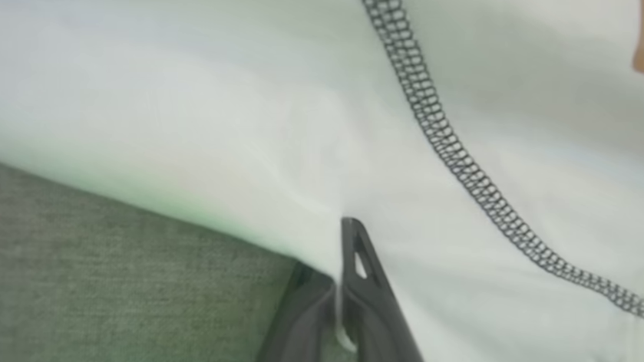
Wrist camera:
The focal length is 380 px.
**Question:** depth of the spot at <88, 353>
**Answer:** Approximately 0.081 metres

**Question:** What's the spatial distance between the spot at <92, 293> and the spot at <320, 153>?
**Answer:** Approximately 0.064 metres

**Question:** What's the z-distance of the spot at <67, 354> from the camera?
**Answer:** Approximately 0.080 metres

